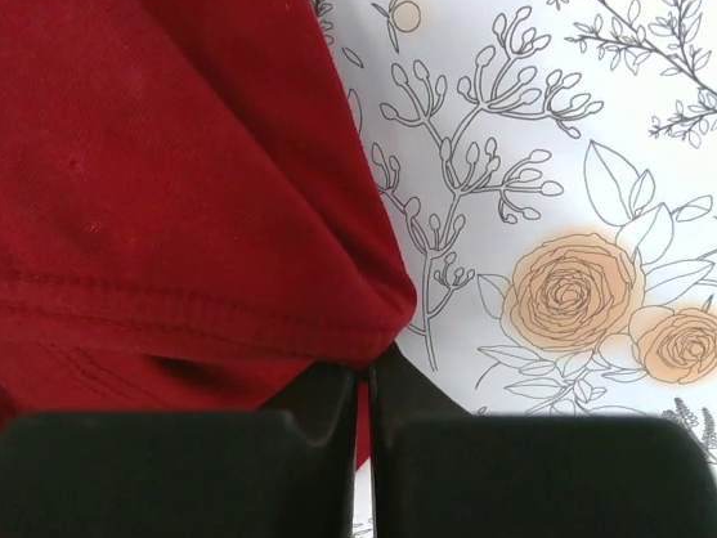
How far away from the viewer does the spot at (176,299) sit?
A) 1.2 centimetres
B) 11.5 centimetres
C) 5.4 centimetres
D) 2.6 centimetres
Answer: B
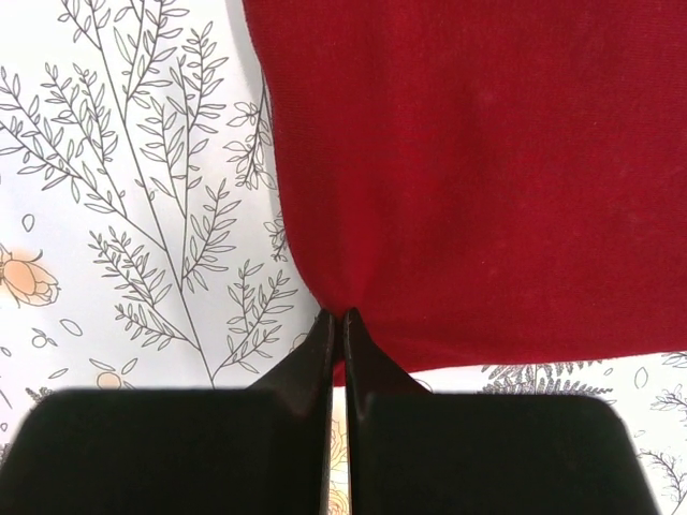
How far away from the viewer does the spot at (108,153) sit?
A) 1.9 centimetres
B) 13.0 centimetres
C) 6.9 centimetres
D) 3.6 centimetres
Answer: B
